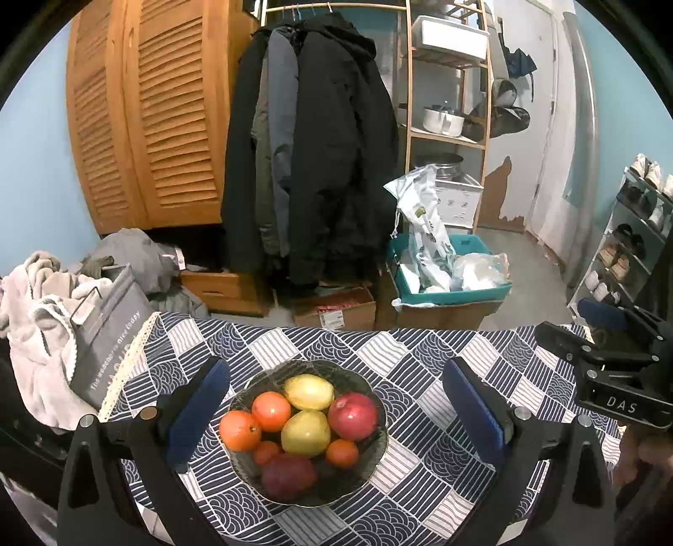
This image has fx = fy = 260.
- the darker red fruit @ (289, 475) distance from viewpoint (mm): 248
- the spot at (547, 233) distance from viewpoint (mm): 1440
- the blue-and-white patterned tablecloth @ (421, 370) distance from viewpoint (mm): 429
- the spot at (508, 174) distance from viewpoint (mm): 1407
